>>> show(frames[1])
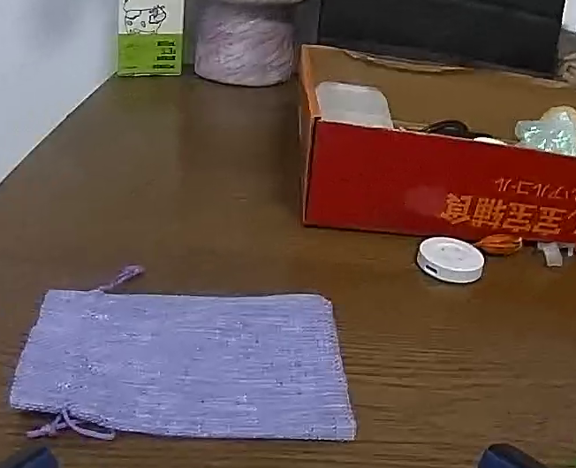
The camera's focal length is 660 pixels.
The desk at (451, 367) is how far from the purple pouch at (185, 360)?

12.7 centimeters.

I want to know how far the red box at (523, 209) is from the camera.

40.9 centimeters.

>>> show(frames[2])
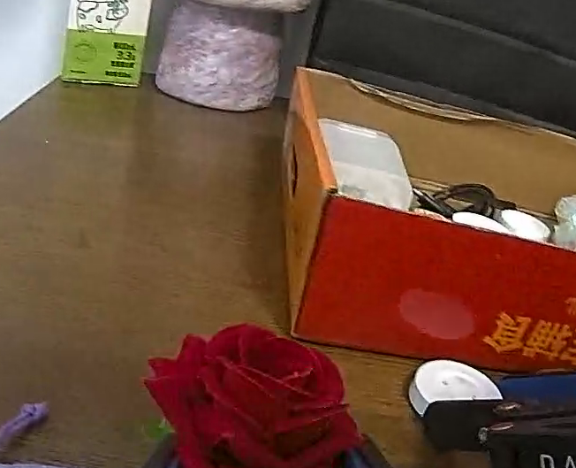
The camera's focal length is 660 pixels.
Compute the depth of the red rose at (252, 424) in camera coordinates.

12.1 centimeters.

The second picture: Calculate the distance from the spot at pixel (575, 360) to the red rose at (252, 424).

22.8 centimeters.

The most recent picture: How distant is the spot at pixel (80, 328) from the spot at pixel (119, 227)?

9.1 centimeters.

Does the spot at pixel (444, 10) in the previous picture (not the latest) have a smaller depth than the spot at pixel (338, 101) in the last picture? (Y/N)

N.

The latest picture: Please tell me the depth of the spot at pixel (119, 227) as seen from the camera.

34.4 centimeters.

